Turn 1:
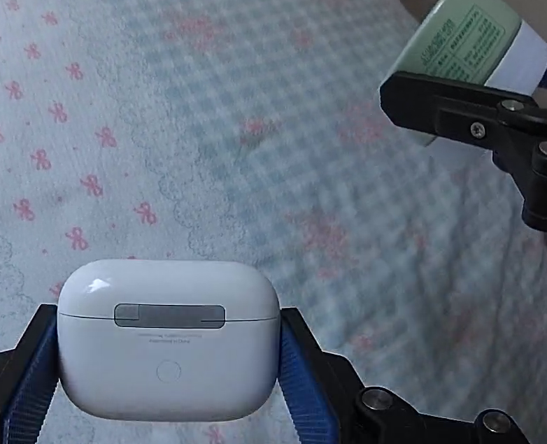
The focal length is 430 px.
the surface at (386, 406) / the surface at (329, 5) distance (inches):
16.0
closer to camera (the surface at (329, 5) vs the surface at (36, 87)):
surface at (36, 87)
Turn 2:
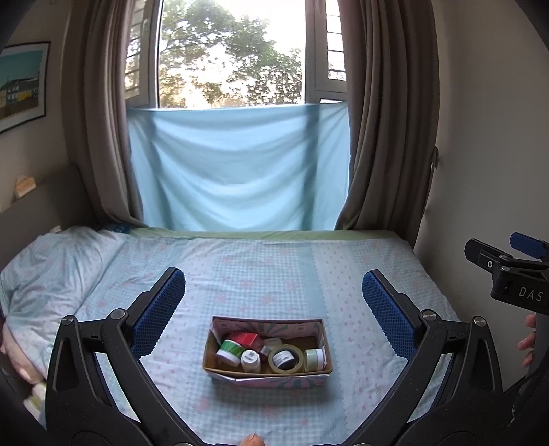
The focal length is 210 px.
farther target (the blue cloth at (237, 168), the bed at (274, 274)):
blue cloth
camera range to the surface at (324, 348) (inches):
18.0
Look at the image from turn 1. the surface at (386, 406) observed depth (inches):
3.0
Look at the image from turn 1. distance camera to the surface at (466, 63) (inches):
5.2
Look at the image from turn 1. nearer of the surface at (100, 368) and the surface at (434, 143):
surface at (100, 368)
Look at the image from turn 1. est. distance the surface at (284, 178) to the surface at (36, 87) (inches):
7.6
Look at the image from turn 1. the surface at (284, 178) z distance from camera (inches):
12.5
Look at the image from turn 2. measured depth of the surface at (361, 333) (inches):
21.8
